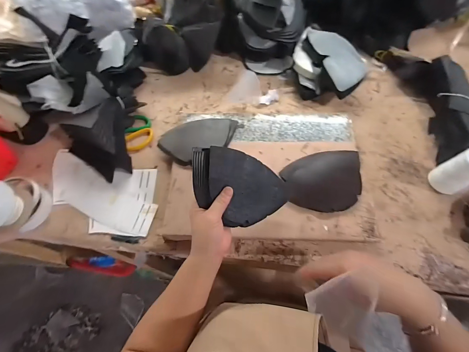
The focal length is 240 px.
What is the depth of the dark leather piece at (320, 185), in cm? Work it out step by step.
Edge pixels: (279, 175), (361, 175)
Real size: about 16.3 cm
Apparent size = 361 - 279 = 82 px
Distance from the camera = focal length * real size / apparent size = 240 * 16.3 / 82 = 47.7 cm
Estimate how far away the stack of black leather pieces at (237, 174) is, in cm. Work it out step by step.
Edge pixels: (193, 186), (286, 187)
Real size: about 15.7 cm
Apparent size = sqrt((286 - 193)^2 + (187 - 186)^2) = 93 px
Distance from the camera = focal length * real size / apparent size = 240 * 15.7 / 93 = 40.5 cm
